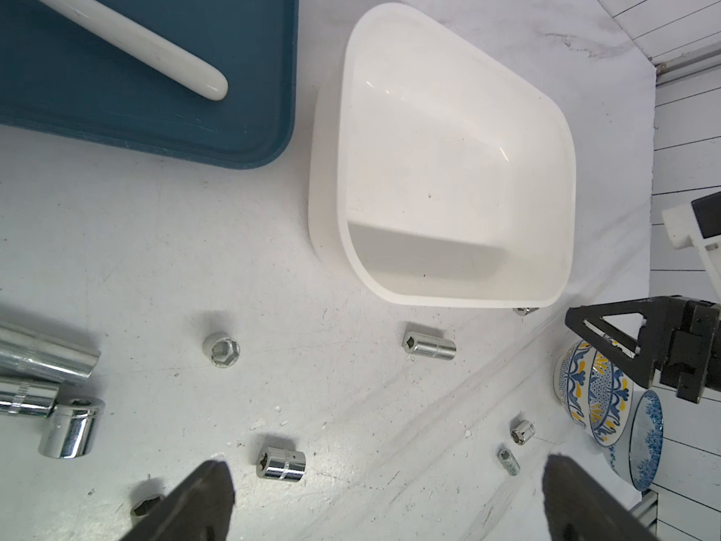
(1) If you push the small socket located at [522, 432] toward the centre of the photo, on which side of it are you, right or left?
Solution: right
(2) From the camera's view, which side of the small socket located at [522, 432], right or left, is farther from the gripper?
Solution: right
